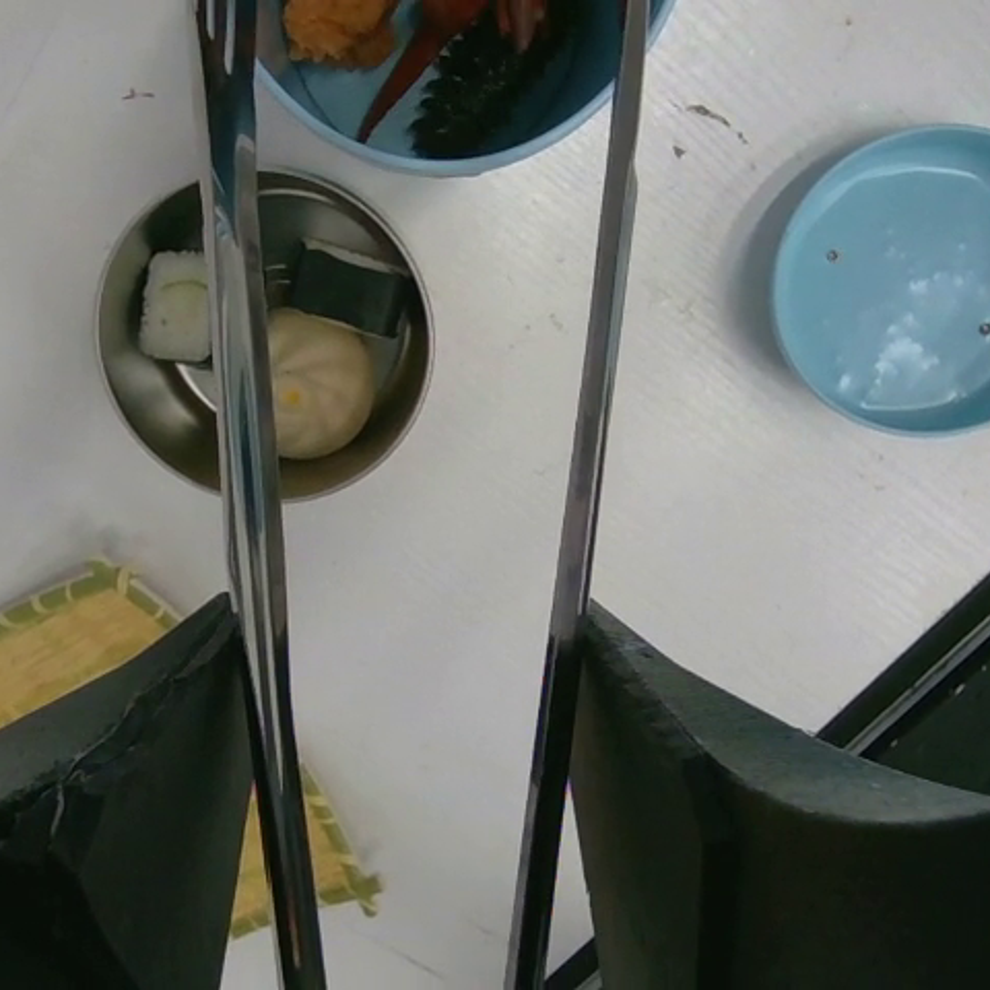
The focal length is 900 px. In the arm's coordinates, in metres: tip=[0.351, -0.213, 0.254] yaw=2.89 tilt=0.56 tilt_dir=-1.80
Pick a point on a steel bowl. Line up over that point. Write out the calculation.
Steel bowl: pixel (166, 392)
Spot straight below the gripper: (420, 403)
Error right in the picture ≈ -0.100 m
Error up in the picture ≈ -0.005 m
Picture right, in the arm's axes = (cos(yaw), sin(yaw)) = (cos(2.89), sin(2.89)) = (-0.969, 0.249)
Picture up, in the arm's axes = (-sin(yaw), cos(yaw)) = (-0.249, -0.969)
Move = error right × picture right + error up × picture up = -0.100 × (-0.969, 0.249) + (-0.005) × (-0.249, -0.969) = (0.098, -0.020) m
Target = tip + move = (0.351, -0.213) + (0.098, -0.020) = (0.449, -0.233) m
Distance to move = √(0.098² + (-0.020)²) = 0.100 m
Already lined up (within 0.02 m)? 0.100 ≥ 0.02, so no
